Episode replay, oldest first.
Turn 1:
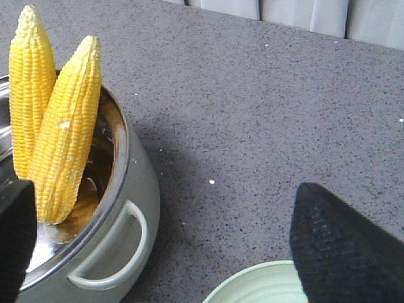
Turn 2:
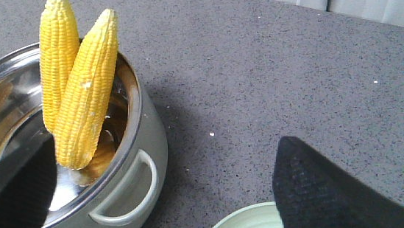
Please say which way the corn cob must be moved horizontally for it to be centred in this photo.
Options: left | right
right

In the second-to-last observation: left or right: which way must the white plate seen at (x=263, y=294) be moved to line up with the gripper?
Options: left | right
left

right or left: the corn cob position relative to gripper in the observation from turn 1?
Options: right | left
left

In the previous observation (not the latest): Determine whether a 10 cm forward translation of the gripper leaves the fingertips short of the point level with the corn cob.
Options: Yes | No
Yes

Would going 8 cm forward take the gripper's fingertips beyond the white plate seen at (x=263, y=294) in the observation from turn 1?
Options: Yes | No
No

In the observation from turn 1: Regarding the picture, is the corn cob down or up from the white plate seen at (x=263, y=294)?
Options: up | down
up

